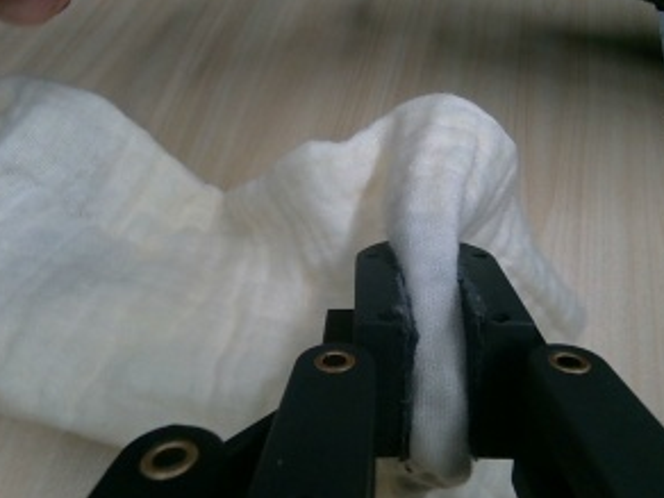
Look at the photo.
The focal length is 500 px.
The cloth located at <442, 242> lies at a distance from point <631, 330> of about 4.5 inches.
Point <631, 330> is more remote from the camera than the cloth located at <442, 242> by 2.7 inches.
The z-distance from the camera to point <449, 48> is 9.3 inches.
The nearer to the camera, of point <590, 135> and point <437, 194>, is point <437, 194>.
